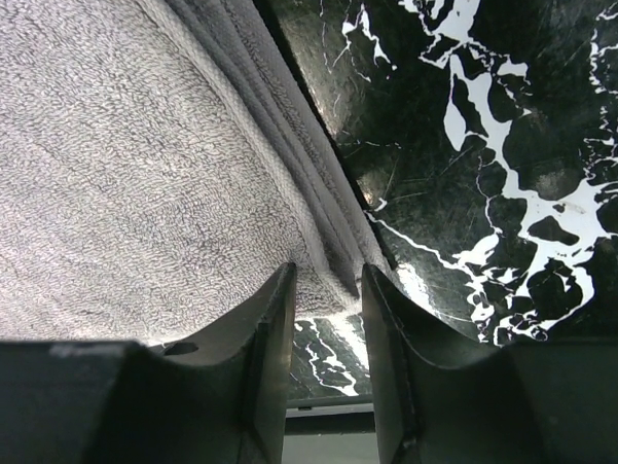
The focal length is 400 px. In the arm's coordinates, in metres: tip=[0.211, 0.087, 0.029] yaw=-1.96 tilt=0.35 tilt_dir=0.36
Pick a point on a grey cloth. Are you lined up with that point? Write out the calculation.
Grey cloth: at (156, 195)
Where the gripper would land: (332, 263)
Offset right in the picture ≈ -0.068 m
Offset up in the picture ≈ 0.023 m
Picture right, in the arm's axes = (cos(yaw), sin(yaw)) = (cos(-1.96), sin(-1.96)) = (-0.379, -0.925)
Picture up, in the arm's axes = (-sin(yaw), cos(yaw)) = (0.925, -0.379)
Move = offset right × picture right + offset up × picture up = -0.068 × (-0.379, -0.925) + 0.023 × (0.925, -0.379) = (0.047, 0.054) m
New position = tip + move = (0.211, 0.087) + (0.047, 0.054) = (0.258, 0.141) m
Length of the move = √(0.047² + 0.054²) = 0.072 m
Lined up (within 0.02 m)? 0.072 ≥ 0.02, so no
